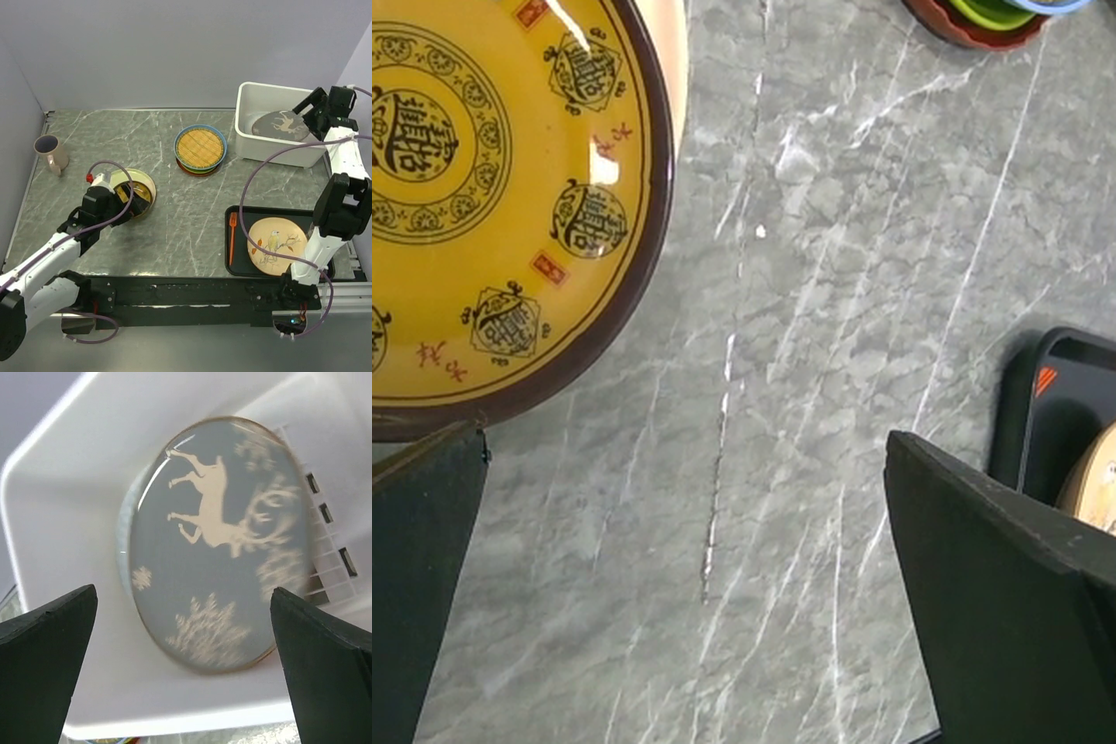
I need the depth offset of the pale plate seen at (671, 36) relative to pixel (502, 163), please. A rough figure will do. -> ~0.03 metres
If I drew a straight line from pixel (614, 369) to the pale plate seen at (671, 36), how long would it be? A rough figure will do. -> ~0.11 metres
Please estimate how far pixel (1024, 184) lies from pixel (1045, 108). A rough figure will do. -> ~0.05 metres
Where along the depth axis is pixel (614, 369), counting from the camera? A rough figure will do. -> ~0.24 metres
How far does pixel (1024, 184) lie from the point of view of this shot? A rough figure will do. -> ~0.41 metres
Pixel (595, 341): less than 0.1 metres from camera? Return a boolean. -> false
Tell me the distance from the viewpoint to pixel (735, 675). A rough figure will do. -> ~0.29 metres
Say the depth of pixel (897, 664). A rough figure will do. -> ~0.37 metres
